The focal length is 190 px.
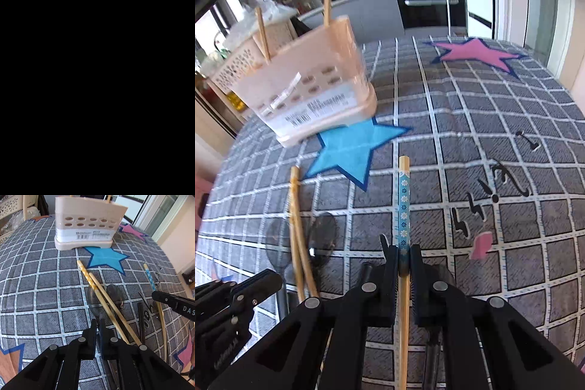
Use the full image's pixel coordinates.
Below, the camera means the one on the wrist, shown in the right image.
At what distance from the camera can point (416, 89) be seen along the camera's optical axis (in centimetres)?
22.8

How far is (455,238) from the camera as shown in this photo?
136 millimetres

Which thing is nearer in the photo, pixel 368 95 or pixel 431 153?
pixel 431 153

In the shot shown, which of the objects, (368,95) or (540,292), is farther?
(368,95)

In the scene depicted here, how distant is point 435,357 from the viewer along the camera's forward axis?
0.317 feet

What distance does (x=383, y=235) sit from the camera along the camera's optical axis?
0.151 metres

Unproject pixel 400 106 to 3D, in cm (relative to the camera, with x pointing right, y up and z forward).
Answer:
(1.3, 11.4, 21.7)

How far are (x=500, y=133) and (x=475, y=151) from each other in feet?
0.144

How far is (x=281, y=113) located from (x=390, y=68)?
20.3cm

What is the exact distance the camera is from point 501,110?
18.1 centimetres

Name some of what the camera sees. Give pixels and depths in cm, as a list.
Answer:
- holder [302, 74]: 14.7 cm
- blue-patterned chopstick [404, 204]: 12.4 cm

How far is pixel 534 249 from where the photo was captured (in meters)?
0.113

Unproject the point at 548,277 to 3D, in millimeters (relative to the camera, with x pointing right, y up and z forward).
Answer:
(131, -67, 98)

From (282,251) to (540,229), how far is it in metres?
0.255

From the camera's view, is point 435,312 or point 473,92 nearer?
point 435,312

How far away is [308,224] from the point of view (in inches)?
6.86

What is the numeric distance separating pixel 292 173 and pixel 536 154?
0.280 metres

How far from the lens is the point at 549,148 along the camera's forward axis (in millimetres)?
144
